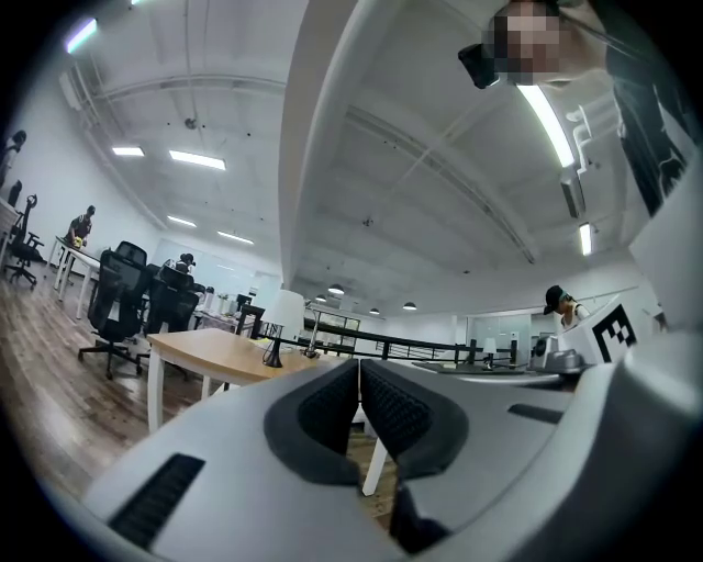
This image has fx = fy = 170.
(1) Any idea how far pixel 359,239 is from pixel 321,291, in m? Number only.
Solution: 3.22
(2) Could you check which is nearer to the camera, pixel 359,239 or pixel 393,163?
Solution: pixel 393,163
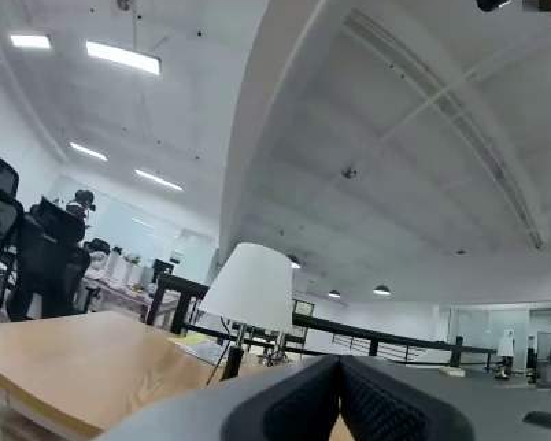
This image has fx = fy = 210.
(3) Any idea how far pixel 381,149 is from pixel 396,304, in m? Number only.
Solution: 4.56
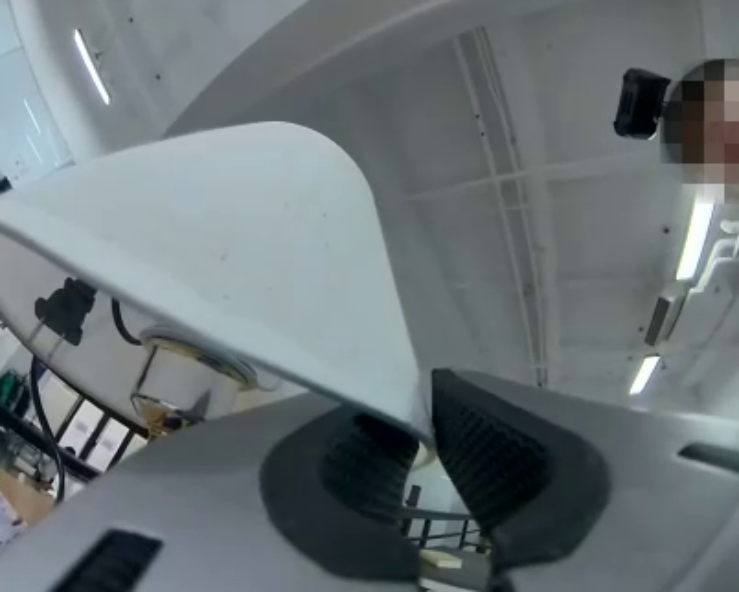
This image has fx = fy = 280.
(4) Any idea how far pixel 642,204 is from pixel 453,113, in m? Number only.
Solution: 1.92
